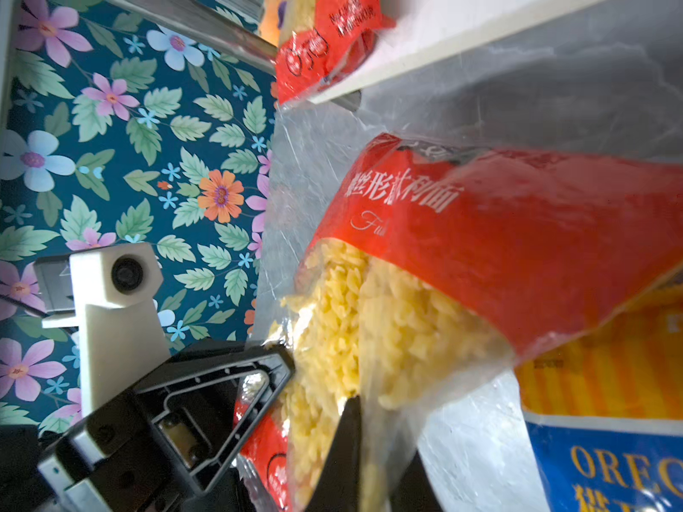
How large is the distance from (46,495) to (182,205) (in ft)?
1.788

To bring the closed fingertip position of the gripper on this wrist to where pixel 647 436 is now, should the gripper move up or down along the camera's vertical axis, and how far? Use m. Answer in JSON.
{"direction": "down", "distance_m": 0.021}

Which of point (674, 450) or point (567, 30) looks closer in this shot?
point (674, 450)

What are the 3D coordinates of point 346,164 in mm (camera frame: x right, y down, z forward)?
(10, -114, 378)

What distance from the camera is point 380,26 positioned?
0.624ft

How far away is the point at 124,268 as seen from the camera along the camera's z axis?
17.9 centimetres

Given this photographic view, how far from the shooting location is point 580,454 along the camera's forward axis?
0.125 m

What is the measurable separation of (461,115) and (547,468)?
240 millimetres

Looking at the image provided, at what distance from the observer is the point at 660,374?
103 millimetres

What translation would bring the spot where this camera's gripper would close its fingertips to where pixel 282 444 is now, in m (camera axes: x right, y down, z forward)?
(-0.038, 0.042, 0.056)

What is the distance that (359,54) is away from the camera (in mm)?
229

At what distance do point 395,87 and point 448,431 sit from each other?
32.5 centimetres

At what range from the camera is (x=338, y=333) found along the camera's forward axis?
11.8cm

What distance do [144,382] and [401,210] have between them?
15.6 cm

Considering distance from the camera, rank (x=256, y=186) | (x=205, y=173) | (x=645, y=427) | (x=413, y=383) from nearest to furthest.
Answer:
1. (x=413, y=383)
2. (x=645, y=427)
3. (x=205, y=173)
4. (x=256, y=186)

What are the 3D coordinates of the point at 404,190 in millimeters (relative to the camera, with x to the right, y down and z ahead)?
(28, -27, 122)

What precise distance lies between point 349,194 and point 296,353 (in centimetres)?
8.1

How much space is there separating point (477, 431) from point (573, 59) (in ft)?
0.838

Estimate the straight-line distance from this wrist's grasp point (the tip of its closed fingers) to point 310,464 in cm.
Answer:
4.5

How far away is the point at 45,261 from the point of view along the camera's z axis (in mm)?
168

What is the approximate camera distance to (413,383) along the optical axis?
8.1 cm

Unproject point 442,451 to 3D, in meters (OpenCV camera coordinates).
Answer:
(0.085, 0.154, 0.236)

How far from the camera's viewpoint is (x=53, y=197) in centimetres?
51.5

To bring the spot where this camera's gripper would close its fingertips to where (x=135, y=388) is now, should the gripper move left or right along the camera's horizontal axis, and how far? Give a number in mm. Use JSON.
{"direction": "left", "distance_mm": 113}

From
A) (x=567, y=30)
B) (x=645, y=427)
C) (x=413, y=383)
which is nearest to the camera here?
(x=413, y=383)

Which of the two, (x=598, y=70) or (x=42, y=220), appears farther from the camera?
(x=42, y=220)
